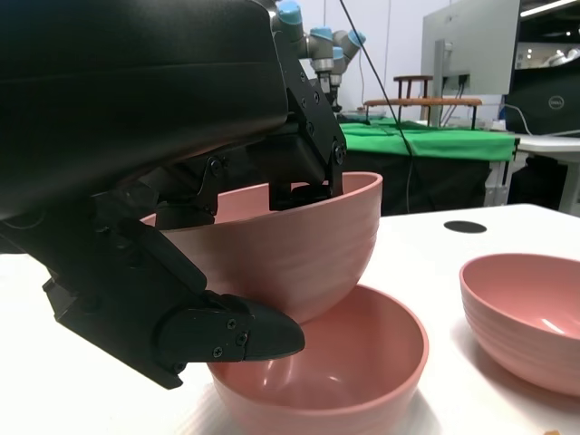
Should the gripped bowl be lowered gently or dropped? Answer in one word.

Gently

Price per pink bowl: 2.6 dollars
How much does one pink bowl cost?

2.6 dollars

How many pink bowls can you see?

There are three pink bowls.

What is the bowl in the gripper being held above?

It is being held above another pink bowl.

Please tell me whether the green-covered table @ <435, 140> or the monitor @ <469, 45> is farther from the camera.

The monitor, it's more distant.

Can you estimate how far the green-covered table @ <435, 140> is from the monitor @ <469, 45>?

Best guess: 72.5 centimeters.

